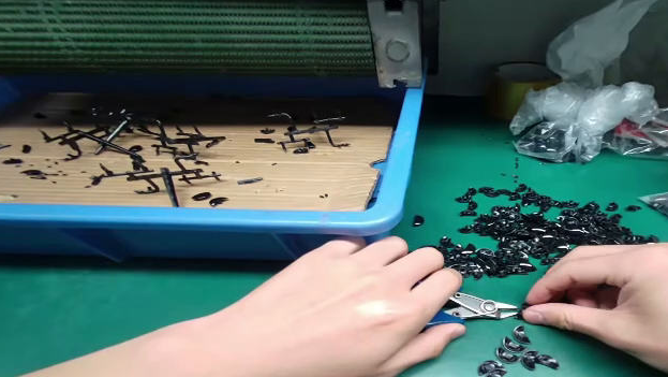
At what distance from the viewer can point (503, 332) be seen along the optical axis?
0.585ft

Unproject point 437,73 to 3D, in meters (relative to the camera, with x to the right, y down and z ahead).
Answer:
(0.144, -0.206, 0.526)

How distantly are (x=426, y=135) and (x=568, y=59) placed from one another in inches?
7.52

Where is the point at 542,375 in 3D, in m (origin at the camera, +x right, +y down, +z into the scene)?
(0.114, 0.138, 0.148)

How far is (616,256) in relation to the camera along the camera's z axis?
0.477 ft

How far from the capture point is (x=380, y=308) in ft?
0.500

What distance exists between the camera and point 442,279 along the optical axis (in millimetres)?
177

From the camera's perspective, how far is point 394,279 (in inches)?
6.62

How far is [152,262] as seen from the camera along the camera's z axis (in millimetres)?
305

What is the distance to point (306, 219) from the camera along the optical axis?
20.9cm

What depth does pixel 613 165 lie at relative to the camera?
331 millimetres

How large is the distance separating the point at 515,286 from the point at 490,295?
0.021 meters

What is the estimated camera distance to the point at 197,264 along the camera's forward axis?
0.963ft

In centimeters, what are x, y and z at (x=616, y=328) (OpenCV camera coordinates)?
(14.1, 9.0, 13.1)

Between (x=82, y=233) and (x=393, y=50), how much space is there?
0.999 ft
